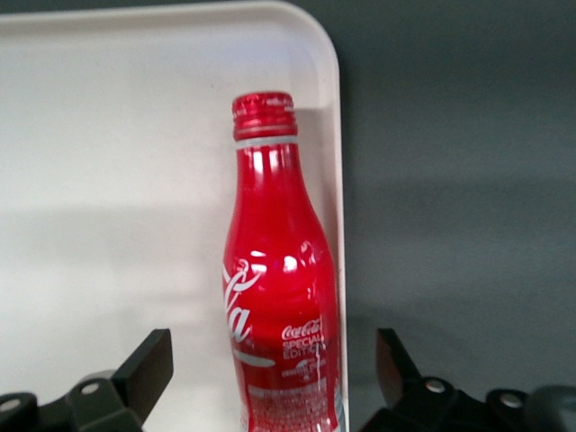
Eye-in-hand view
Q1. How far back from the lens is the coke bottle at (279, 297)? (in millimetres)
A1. Roughly 140 millimetres.

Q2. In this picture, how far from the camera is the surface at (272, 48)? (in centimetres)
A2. Roughly 17.5 centimetres.

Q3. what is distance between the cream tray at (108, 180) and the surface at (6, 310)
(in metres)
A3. Roughly 0.098 metres.

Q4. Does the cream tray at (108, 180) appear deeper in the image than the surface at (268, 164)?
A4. Yep.

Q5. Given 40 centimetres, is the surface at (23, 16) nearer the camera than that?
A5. Yep.

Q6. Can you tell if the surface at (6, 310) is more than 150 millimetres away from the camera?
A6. Yep.

